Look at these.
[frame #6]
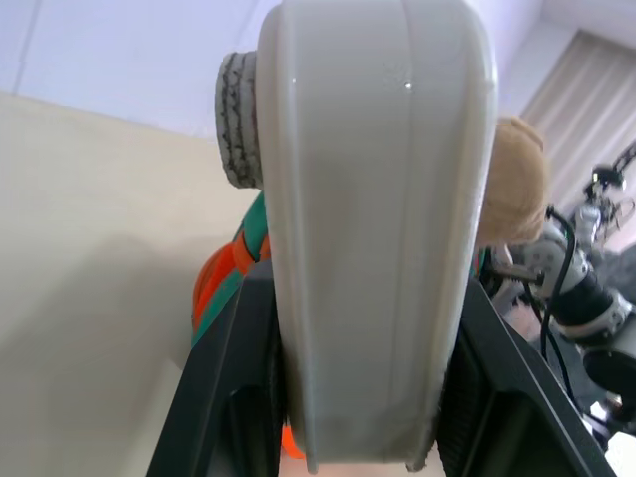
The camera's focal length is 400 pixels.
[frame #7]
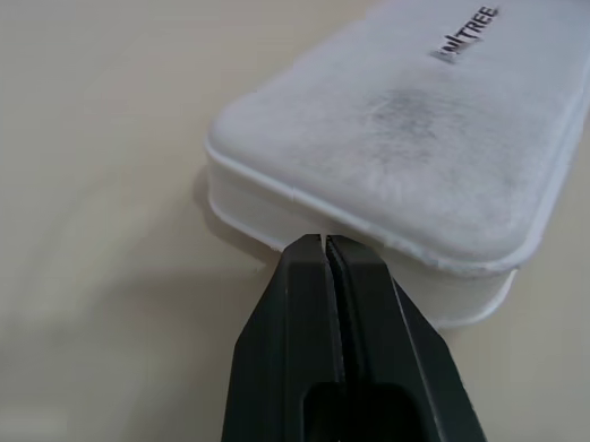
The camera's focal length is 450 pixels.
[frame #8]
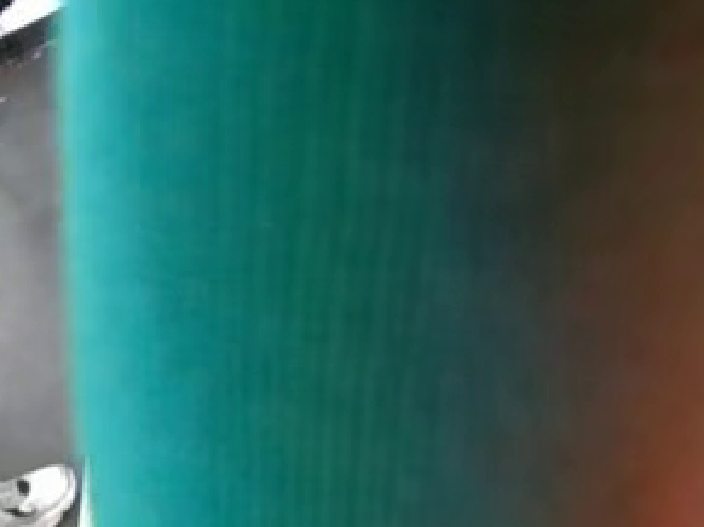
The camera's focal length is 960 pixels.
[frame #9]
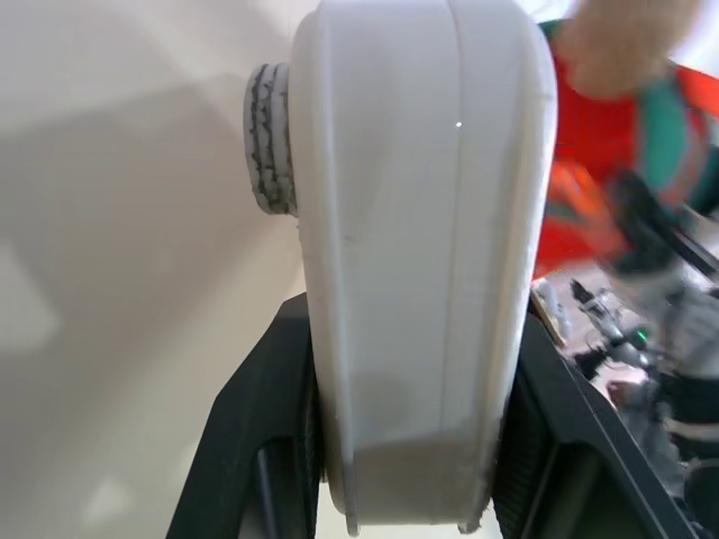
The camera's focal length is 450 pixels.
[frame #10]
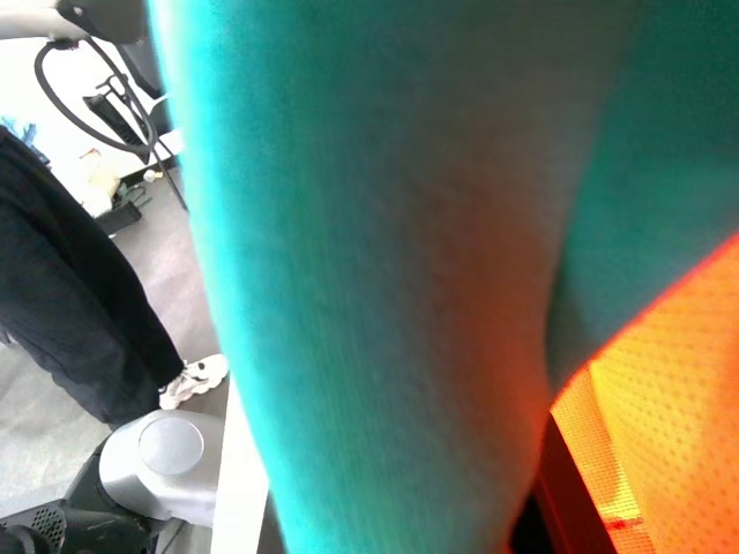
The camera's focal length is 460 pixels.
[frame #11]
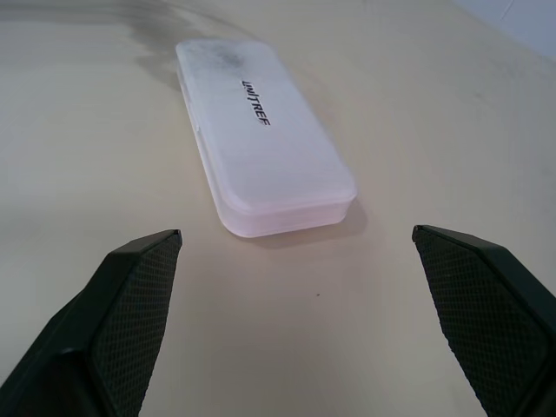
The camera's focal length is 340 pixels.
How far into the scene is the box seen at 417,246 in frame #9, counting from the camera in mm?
58
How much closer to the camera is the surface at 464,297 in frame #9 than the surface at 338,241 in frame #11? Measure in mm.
127
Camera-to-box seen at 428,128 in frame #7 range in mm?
117
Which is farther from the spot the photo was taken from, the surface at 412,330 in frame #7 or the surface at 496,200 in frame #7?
surface at 496,200 in frame #7
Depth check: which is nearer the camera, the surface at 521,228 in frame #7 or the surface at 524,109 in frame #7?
surface at 521,228 in frame #7
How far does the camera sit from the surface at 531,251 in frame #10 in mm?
54
